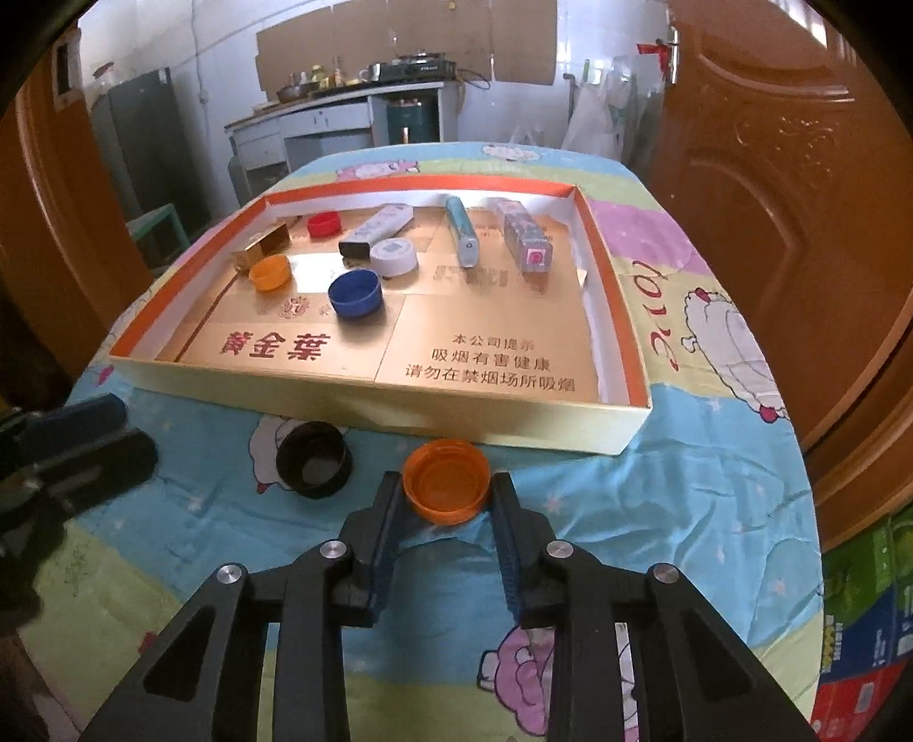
Input: Between the blue cap @ column 353, row 294 and the orange plastic bottle cap @ column 448, row 475, what's closest to the camera?
Output: The orange plastic bottle cap
Input: To pick up the blue cap @ column 353, row 294, how wide is it across?
Output: Around 3.0 centimetres
